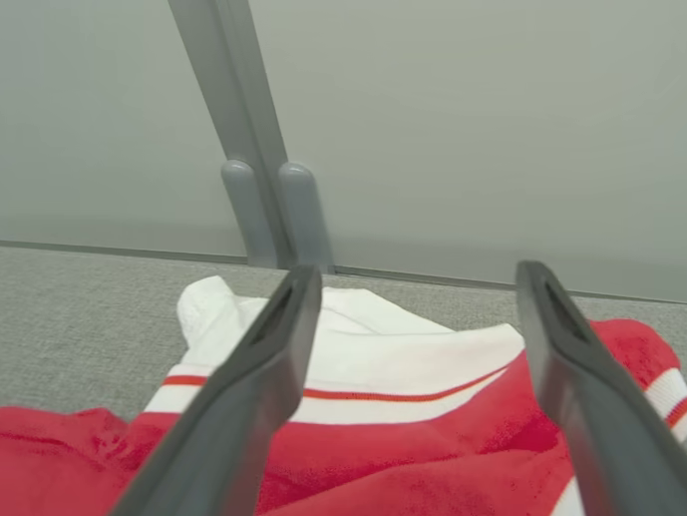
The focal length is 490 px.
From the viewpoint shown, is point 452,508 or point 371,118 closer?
point 452,508

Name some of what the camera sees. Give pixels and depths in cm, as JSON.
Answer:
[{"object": "grey metal post", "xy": [234, 82], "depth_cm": 48.6}]

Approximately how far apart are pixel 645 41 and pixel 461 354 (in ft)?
1.040

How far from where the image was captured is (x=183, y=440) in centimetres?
7.1

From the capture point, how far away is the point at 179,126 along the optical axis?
0.543 meters

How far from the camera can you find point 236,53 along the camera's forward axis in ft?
1.513

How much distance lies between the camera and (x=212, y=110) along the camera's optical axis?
0.517m

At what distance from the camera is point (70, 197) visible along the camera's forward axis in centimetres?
67.4

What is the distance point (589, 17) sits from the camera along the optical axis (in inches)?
13.86

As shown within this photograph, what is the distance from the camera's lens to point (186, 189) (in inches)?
24.04

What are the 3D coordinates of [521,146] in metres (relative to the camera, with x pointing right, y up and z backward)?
(0.170, 0.106, -0.448)

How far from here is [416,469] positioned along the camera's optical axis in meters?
0.147

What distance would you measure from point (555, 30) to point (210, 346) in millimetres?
350

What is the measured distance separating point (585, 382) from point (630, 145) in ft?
1.397

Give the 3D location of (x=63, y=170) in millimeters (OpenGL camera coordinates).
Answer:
(-344, 109, -639)

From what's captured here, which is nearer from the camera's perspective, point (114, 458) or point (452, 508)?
point (452, 508)

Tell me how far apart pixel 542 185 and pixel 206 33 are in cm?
35.1
